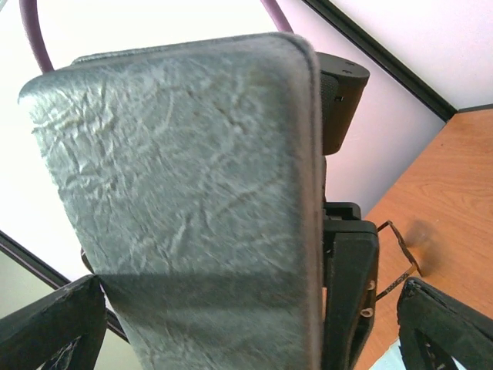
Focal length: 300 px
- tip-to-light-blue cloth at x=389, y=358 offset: Right 0.190 meters; down 0.324 meters; forward 0.181 meters
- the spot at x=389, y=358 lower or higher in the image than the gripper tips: Lower
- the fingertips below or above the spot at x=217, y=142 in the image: Below
